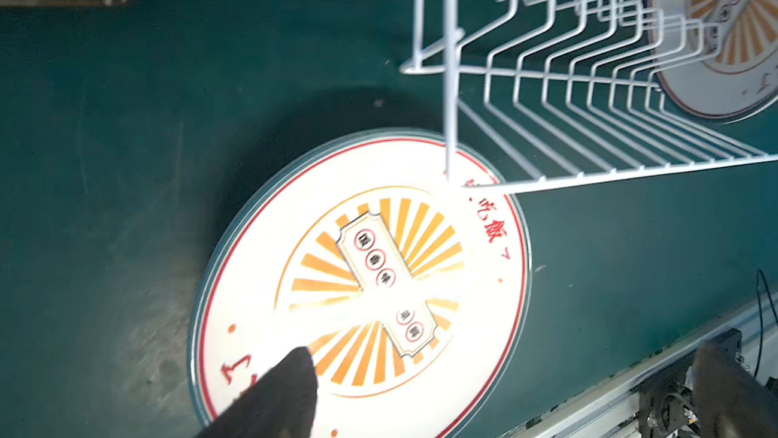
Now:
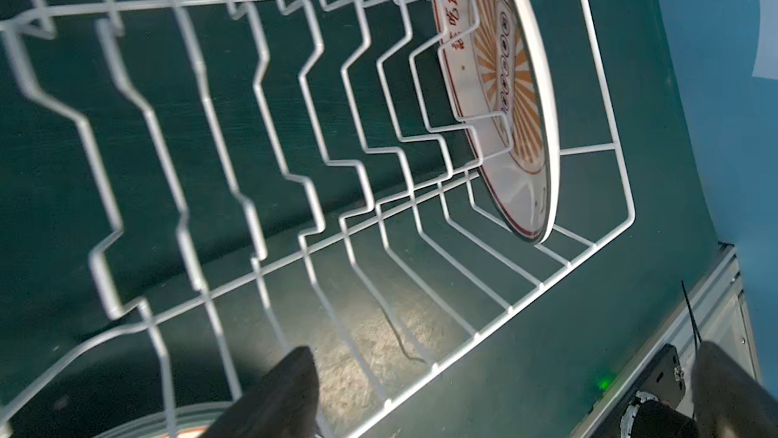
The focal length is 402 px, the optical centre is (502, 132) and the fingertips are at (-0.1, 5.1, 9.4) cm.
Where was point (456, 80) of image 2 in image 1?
[657, 1]
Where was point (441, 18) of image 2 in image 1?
out of view
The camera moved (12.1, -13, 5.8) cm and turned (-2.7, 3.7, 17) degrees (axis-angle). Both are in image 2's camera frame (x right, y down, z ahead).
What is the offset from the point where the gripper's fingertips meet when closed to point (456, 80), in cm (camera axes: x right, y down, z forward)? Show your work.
In image 1: (657, 1)
Lens distortion: small
Without the rotation = (657, 1) rotated by (2.7, -3.7, -17) degrees = (583, -53)
Disparity in y = -53 − 80 = -133 px
Pixels from centre = -53 − 132 = -185 px
Depth = (focal length × move down − pixels from centre × move ahead) / disparity = (402 × (-13) − (-185) × 5.8) / (-133) = (-5226 − (-1073)) / (-133) = -4153 / (-133) = 31.2 cm
Right of the camera ≈ -3.6 cm
Down from the camera ≈ -3.8 cm
Offset = (right, down, depth) − fingertips = (-3.6, -3.8, 31.2) − (-0.1, 5.1, 9.4) = (-3.5, -8.9, 21.8) cm
Is that point where the fingertips would close? no
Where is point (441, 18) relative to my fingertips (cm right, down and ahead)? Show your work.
In image 1: out of view, so can't triangulate
Depth by eye ≈ 30.0 cm
Right of the camera ≈ -4.6 cm
Down from the camera ≈ -8.0 cm
Offset = (right, down, depth) − fingertips = (-4.6, -8.0, 30.0) − (-0.1, 5.1, 9.4) = (-4.5, -13.1, 20.6) cm
Is that point where the fingertips would close? no
